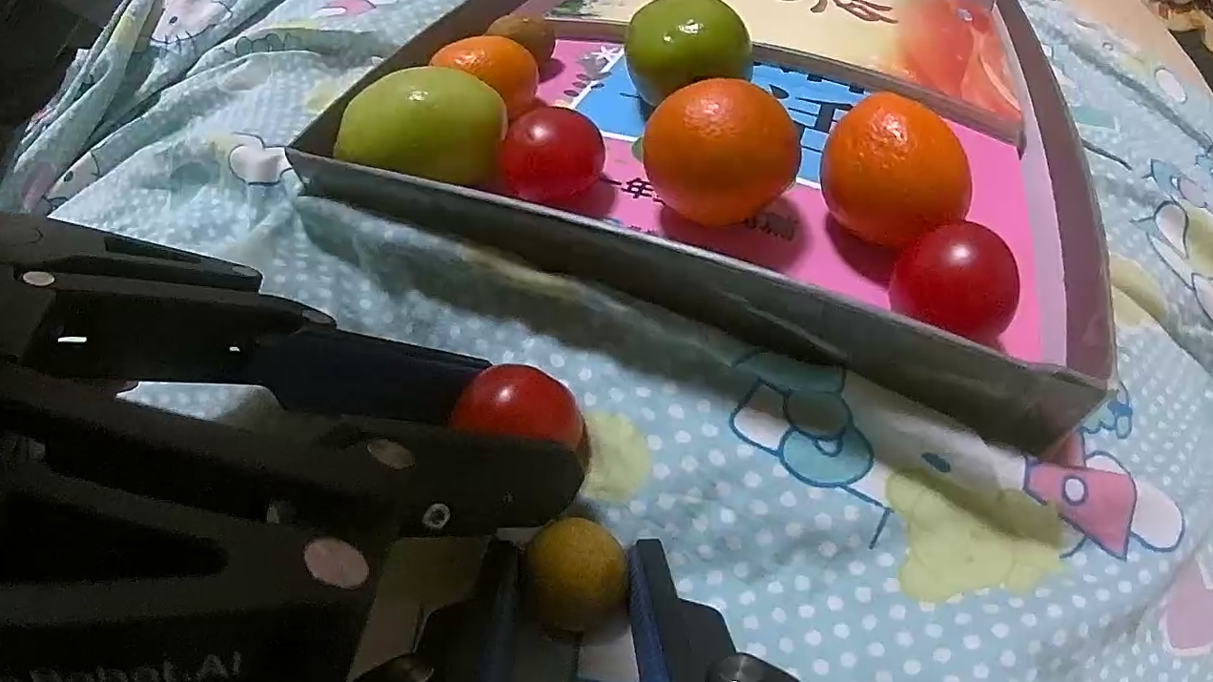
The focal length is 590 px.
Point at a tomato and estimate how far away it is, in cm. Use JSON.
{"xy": [517, 402], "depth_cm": 11.9}
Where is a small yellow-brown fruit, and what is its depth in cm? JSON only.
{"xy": [574, 575], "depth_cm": 10.8}
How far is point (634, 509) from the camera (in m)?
0.126
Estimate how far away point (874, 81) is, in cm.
17.4
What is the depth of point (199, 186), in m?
0.188
